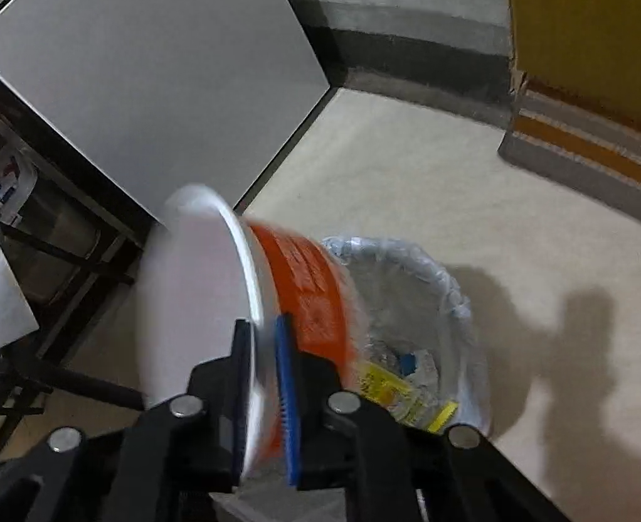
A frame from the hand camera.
The camera is separated from the spot at (477, 66) by 658 millimetres.
The spot at (491, 243) appears at a camera distance of 591 millimetres.
The camera depth at the spot at (472, 16) is 558 millimetres.
Of the spot at (143, 232) and the spot at (435, 171), the more distant from the viewpoint is the spot at (143, 232).
The spot at (127, 204) appears at a camera distance of 733 millimetres.
In camera coordinates, the spot at (101, 225) has a depth of 738 millimetres.
